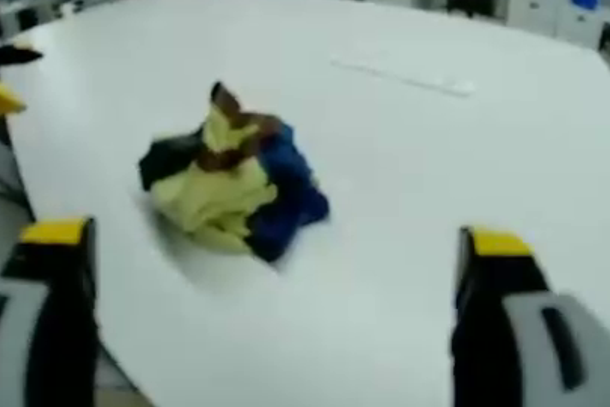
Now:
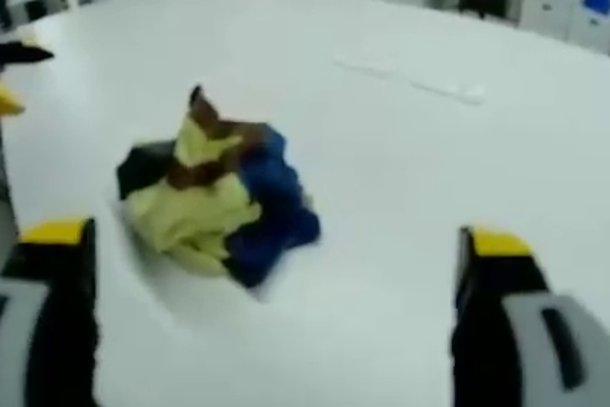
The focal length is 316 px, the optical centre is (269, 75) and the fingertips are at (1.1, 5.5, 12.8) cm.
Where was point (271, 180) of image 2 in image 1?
[285, 163]
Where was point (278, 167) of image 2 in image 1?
[289, 152]
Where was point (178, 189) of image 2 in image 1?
[207, 172]
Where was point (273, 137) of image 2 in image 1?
[282, 128]
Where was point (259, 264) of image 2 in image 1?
[278, 240]
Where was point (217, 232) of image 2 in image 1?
[239, 213]
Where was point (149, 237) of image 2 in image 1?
[178, 220]
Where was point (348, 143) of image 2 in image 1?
[348, 134]
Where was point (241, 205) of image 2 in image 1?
[260, 187]
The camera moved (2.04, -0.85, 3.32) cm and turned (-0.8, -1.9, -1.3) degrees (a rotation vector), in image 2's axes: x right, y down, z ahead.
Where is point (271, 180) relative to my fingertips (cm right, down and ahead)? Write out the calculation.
Match in image 1: (285, 163)
Lens distortion: small
With the camera's turn undone = (285, 163) rotated by (0.8, 1.9, 1.3) degrees = (293, 159)
Disparity in x = 293 - 271 = 22 px
Pixels from centre = 293 - 269 = 24 px
Depth = (focal length × move right - pixels from centre × move ahead) / disparity = (316 × 2.04 - 24 × 3.32) / 22 = (644.64 - 79.68) / 22 = 564.96 / 22 = 25.7 cm
Right of the camera ≈ 0.2 cm
Down from the camera ≈ 8.9 cm
From the fingertips = (right, down, depth) - fingertips = (0.2, 8.9, 25.7) - (1.1, 5.5, 12.8) = (-0.9, 3.4, 12.9) cm
Would the fingertips close on that exact spot? no
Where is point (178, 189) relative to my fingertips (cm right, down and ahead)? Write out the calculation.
Match in image 1: (207, 172)
Lens distortion: too large to triangulate
Estimated depth ≈ 21.1 cm
Right of the camera ≈ -6.5 cm
Down from the camera ≈ 8.2 cm
From the fingertips = (right, down, depth) - fingertips = (-6.5, 8.2, 21.1) - (1.1, 5.5, 12.8) = (-7.6, 2.7, 8.3) cm
Would the fingertips close on that exact spot? no
